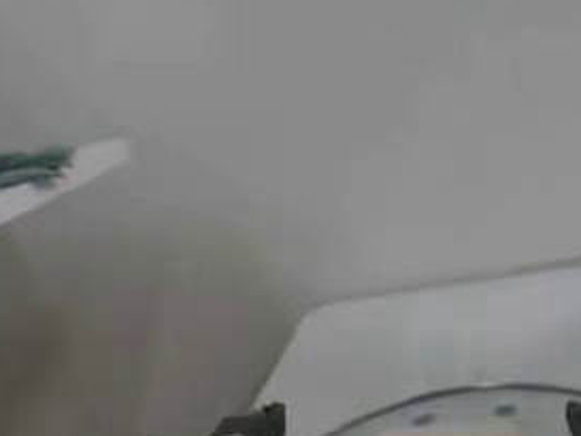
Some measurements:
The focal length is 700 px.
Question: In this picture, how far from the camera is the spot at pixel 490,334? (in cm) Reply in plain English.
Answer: Somewhere near 54.6 cm.

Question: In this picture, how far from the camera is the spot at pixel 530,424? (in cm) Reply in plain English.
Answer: Somewhere near 41.4 cm.

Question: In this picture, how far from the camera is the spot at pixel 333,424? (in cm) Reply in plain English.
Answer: Somewhere near 49.4 cm.

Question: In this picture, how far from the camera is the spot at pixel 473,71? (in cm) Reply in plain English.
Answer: Somewhere near 60.7 cm.

